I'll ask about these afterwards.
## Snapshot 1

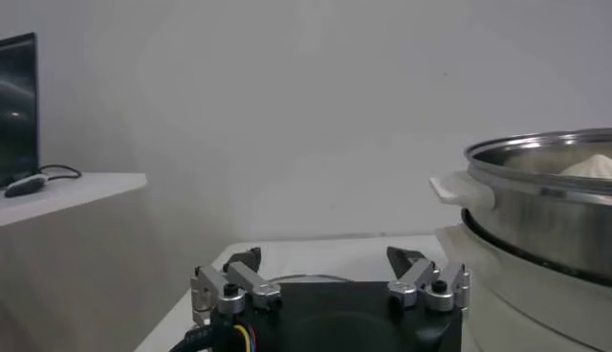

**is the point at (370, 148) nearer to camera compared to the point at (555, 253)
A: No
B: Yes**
A: No

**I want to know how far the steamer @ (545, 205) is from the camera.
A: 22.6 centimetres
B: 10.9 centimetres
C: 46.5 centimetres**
A: 22.6 centimetres

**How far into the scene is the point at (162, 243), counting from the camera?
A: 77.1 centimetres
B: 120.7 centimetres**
A: 77.1 centimetres

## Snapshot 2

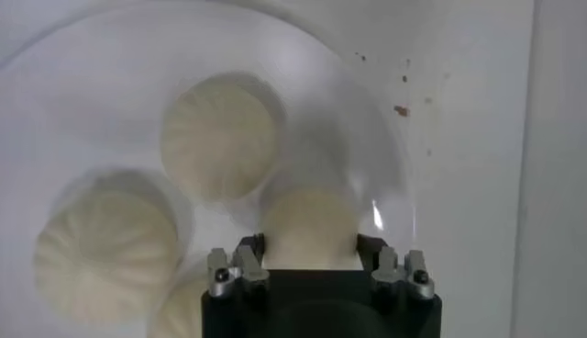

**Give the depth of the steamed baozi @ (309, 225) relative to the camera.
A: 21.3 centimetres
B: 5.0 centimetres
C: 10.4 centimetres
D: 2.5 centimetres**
A: 21.3 centimetres

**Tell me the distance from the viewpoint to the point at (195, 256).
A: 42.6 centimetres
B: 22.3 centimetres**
B: 22.3 centimetres

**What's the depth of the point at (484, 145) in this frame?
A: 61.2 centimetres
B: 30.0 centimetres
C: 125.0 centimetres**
B: 30.0 centimetres

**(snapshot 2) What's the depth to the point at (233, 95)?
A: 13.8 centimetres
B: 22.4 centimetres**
B: 22.4 centimetres

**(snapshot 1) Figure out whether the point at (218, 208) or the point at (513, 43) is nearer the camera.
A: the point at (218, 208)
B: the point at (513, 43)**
B: the point at (513, 43)

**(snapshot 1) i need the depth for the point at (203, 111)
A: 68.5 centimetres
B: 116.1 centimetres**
A: 68.5 centimetres

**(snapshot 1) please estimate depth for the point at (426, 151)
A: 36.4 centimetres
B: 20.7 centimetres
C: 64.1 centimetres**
C: 64.1 centimetres

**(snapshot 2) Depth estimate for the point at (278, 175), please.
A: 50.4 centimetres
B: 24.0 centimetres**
B: 24.0 centimetres

